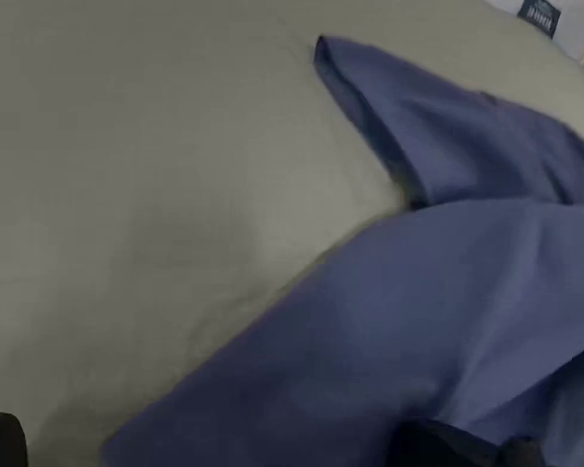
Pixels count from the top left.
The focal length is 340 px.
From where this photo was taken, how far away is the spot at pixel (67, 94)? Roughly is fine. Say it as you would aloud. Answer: Fifteen centimetres
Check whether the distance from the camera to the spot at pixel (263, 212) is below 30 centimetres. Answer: Yes
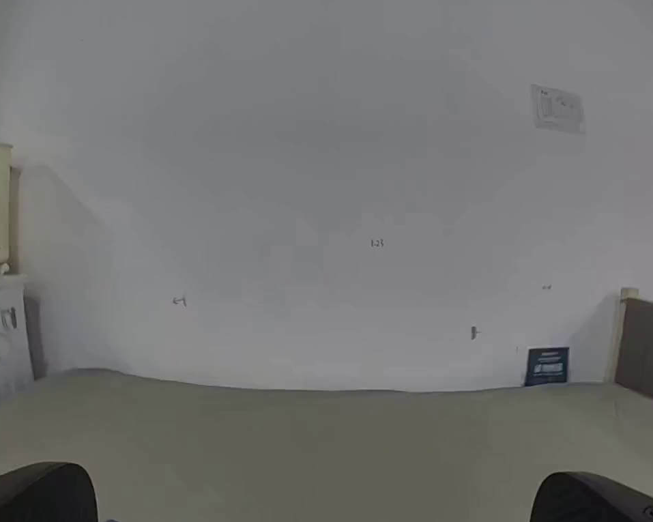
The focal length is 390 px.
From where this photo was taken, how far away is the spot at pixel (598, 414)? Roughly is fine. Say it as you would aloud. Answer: Eighty-seven centimetres
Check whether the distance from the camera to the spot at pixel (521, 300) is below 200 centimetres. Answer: Yes
